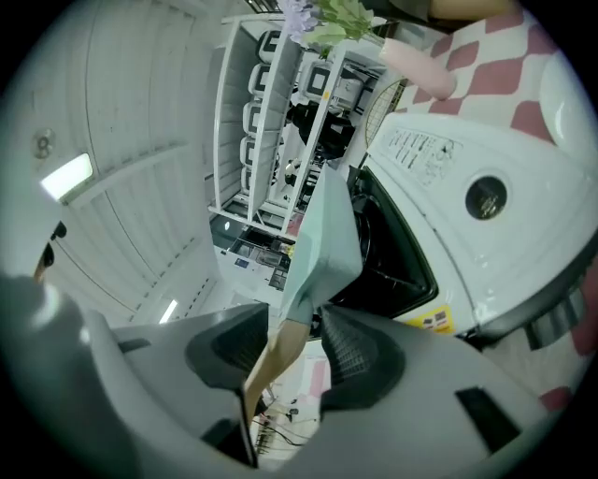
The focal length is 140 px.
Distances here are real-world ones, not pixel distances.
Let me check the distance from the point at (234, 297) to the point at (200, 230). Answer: 2.42 m
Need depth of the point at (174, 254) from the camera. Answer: 2.15 m
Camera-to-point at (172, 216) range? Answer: 1.85 m
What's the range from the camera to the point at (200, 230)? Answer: 2.74 m
